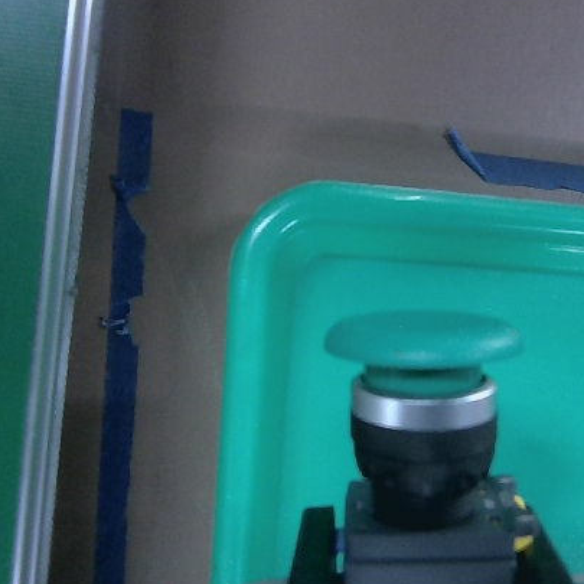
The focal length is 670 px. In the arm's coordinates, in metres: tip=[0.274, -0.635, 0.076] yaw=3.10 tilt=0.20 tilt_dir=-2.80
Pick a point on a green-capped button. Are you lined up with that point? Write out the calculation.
Green-capped button: at (414, 354)
Spot straight below the gripper: (417, 545)
Gap right in the image ≈ -0.007 m
Gap up in the image ≈ 0.049 m
Image right, in the arm's axes = (cos(yaw), sin(yaw)) = (cos(3.10), sin(3.10)) = (-0.999, 0.042)
Image up, in the arm's axes = (-sin(yaw), cos(yaw)) = (-0.042, -0.999)
Move = gap right × image right + gap up × image up = -0.007 × (-0.999, 0.042) + 0.049 × (-0.042, -0.999) = (0.005, -0.049) m
New position = tip + move = (0.274, -0.635) + (0.005, -0.049) = (0.279, -0.684) m
Distance to move = √(0.005² + (-0.049)²) = 0.049 m
Lined up (within 0.02 m)? 0.049 ≥ 0.02, so no
